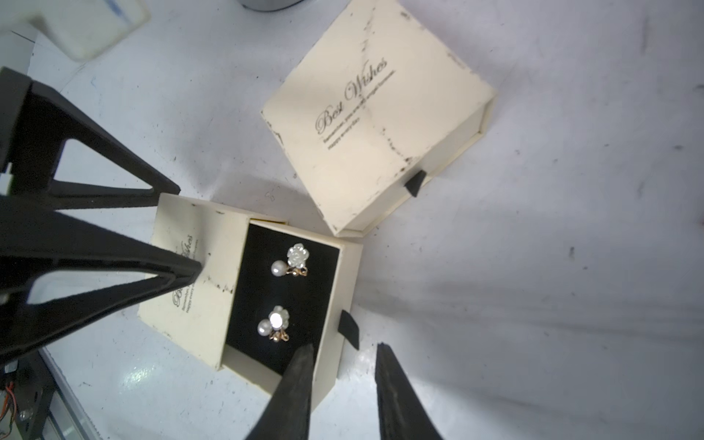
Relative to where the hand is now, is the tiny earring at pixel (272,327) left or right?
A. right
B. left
B. left
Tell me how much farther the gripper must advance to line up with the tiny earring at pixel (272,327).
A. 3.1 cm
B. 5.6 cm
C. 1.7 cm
A. 3.1 cm
